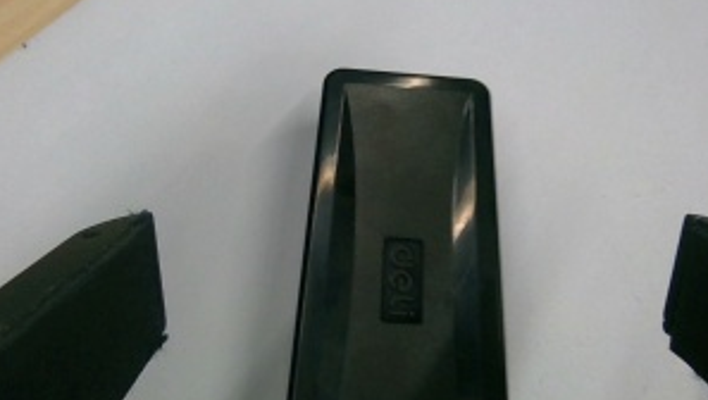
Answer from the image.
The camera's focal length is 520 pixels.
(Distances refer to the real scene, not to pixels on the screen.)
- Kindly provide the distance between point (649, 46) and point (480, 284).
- 0.140 m.
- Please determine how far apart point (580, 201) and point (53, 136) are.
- 0.176 m.
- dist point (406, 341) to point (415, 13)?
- 0.135 m.
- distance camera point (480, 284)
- 0.123 m.
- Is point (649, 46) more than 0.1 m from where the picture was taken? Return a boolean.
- True
